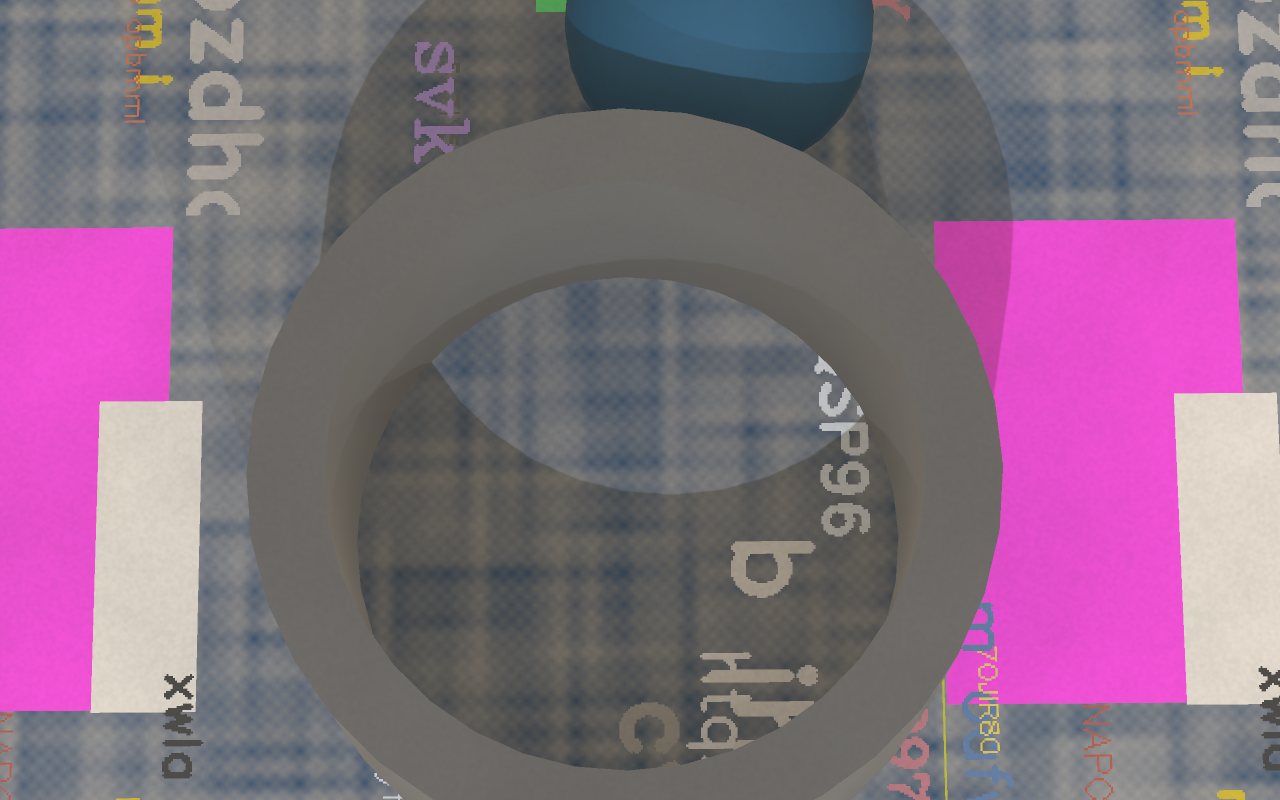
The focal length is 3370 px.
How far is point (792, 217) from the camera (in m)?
0.43
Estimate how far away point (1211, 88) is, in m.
0.49
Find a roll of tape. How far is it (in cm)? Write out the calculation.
Position in the image: (600, 226)
Edges: (248, 454), (1001, 454)
Size in the image = 1001 - 248 = 753 px
True size ~ 9.5 cm
Distance from the camera = focal length * true size / size in the image = 3370 * 9.5 / 753 = 42.5 cm
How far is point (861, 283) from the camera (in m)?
0.43
